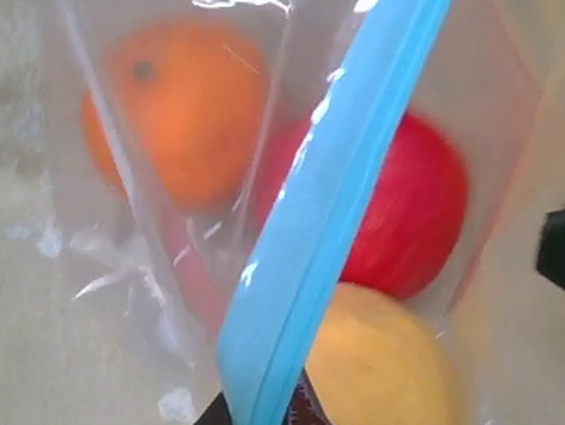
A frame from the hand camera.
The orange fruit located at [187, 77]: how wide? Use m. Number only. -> 0.065
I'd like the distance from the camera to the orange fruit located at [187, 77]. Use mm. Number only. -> 312
